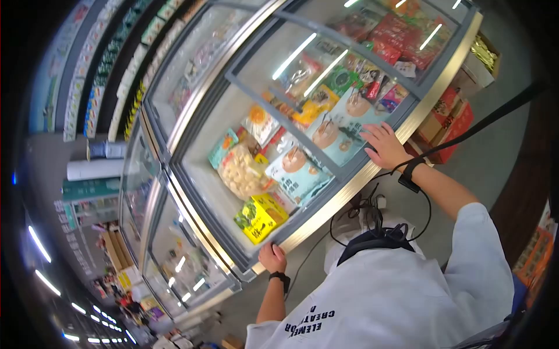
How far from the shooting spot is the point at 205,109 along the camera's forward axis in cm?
73.5

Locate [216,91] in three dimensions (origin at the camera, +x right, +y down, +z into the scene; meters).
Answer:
(-0.332, -0.392, 0.698)

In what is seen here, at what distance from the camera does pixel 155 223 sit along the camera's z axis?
1.026 metres

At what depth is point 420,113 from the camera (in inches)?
15.97

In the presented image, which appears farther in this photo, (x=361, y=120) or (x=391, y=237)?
(x=361, y=120)

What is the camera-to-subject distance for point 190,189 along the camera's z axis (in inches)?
31.50

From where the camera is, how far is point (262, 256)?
2.016ft

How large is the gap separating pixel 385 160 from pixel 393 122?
0.427 feet

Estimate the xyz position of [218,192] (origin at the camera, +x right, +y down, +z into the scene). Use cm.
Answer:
(-36.2, 7.5, 87.2)

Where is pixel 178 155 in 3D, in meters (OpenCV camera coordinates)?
(-0.592, -0.121, 0.816)

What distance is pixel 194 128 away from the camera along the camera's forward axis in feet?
2.520

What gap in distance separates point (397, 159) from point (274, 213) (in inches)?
21.81

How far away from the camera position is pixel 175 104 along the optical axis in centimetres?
111.4

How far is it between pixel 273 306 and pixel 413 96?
0.780 metres

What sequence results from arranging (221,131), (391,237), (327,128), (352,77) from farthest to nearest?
(221,131), (352,77), (327,128), (391,237)

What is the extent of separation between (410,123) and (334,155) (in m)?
0.315

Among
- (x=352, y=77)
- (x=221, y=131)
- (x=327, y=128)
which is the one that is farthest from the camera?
(x=221, y=131)

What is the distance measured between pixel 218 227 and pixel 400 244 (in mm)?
722

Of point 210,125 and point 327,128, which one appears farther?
point 210,125

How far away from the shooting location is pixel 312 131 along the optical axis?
0.750m

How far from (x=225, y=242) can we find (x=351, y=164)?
2.032 ft

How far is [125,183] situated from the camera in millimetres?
1331
